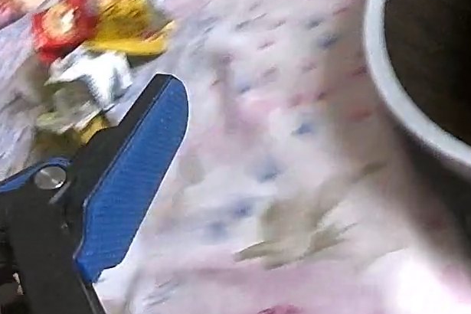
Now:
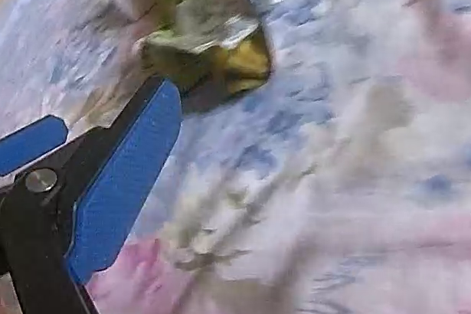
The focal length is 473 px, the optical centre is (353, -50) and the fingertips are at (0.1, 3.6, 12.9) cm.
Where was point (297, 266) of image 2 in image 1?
[134, 289]
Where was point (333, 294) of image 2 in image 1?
[155, 308]
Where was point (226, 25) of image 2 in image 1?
[81, 110]
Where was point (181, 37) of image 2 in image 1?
[59, 119]
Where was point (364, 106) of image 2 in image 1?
[177, 168]
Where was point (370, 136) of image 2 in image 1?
[177, 191]
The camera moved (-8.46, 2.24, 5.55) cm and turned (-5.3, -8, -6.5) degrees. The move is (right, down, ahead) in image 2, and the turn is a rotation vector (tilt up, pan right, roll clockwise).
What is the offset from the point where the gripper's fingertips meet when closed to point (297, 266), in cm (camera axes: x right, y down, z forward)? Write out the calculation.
Same point in image 1: (134, 289)
Lens distortion: too large to triangulate
Estimated depth ≈ 15.6 cm
Right of the camera ≈ -2.2 cm
Down from the camera ≈ 12.6 cm
From the fingertips = (right, down, depth) - fingertips = (-2.2, 12.6, 15.6) - (0.1, 3.6, 12.9) = (-2.3, 9.0, 2.7) cm
If I closed now, would that point be between the fingertips? no
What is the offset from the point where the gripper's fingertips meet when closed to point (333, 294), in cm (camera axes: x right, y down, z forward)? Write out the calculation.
Same point in image 1: (155, 308)
Lens distortion: too large to triangulate
Estimated depth ≈ 14.1 cm
Right of the camera ≈ -0.7 cm
Down from the camera ≈ 12.8 cm
From the fingertips = (right, down, depth) - fingertips = (-0.7, 12.8, 14.1) - (0.1, 3.6, 12.9) = (-0.8, 9.2, 1.2) cm
If I closed now, would that point be between the fingertips? no
